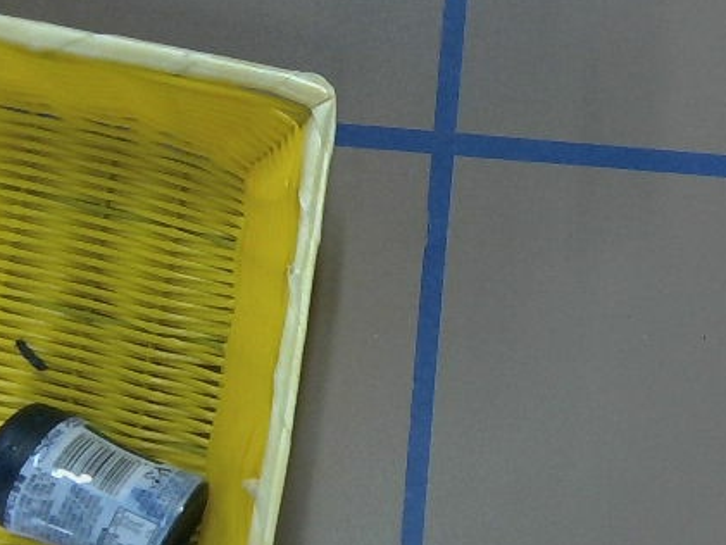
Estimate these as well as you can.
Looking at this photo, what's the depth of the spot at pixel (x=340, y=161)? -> 14.1 inches
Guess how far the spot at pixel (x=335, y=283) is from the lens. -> 14.0 inches
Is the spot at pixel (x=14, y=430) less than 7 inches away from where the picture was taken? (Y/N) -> N
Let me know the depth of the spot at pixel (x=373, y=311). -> 14.0 inches
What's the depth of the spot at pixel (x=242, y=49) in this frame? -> 14.2 inches
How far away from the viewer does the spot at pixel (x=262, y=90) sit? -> 11.2 inches
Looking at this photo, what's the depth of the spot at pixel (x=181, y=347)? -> 13.7 inches
